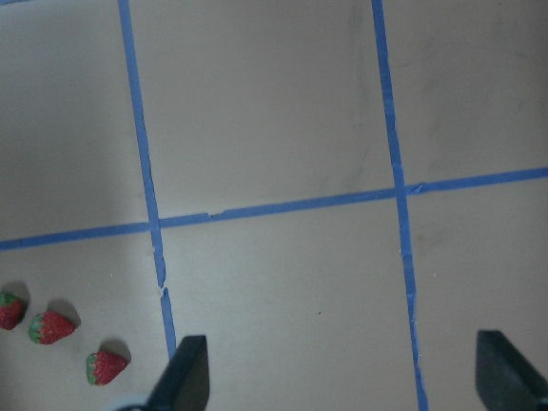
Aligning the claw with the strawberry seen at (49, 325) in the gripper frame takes 10 in left and 4 in down.
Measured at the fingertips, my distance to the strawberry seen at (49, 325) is 15 in.
